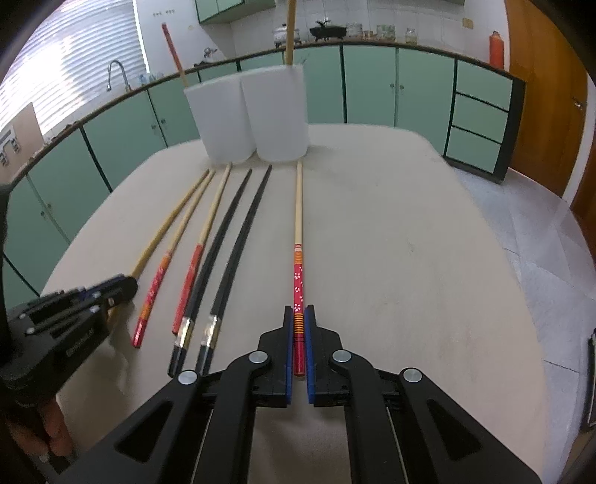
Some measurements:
**Question:** in the picture how much farther away point (x=405, y=113) is than point (x=408, y=376)
[centimetres] A rough figure will do.
**Answer:** 110

**Question:** in the picture how much farther away point (x=389, y=129) is than point (x=186, y=222)
[centimetres] A rough figure will do.
**Answer:** 13

**Question:** in the picture how much farther away point (x=137, y=107) is than point (x=137, y=337)
[centimetres] A rough figure will do.
**Answer:** 81

**Question:** From where this photo was taken, how far away is point (x=378, y=331) in centimetres? A rough figure will do.
**Answer:** 12

**Question:** Length of the straight line joining point (x=408, y=376) and point (x=405, y=113) in centimetres? A rough figure will do.
**Answer:** 159

